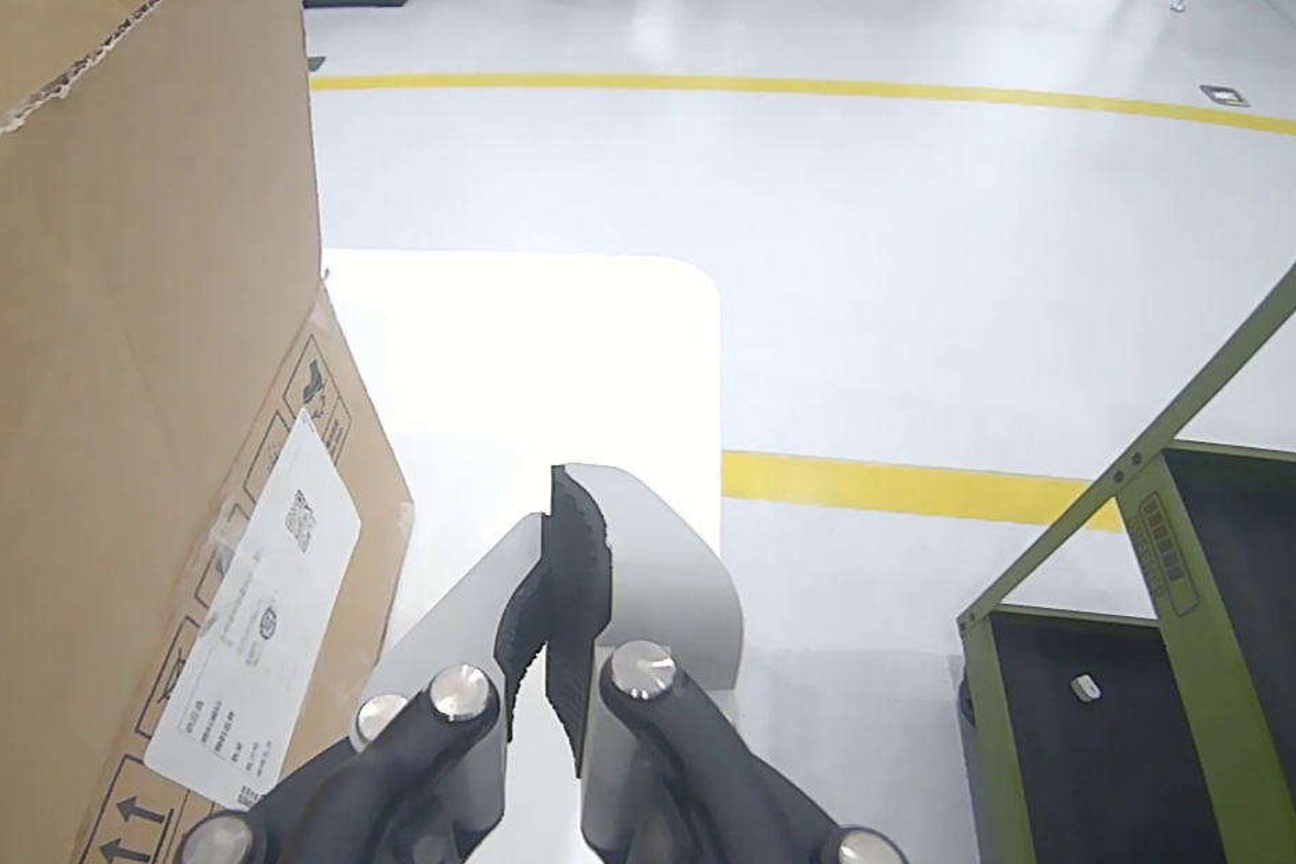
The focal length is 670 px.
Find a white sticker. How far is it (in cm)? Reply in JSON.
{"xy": [223, 733], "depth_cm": 20.8}
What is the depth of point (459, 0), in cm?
237.3
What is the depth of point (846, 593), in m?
1.01
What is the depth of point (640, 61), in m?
2.02
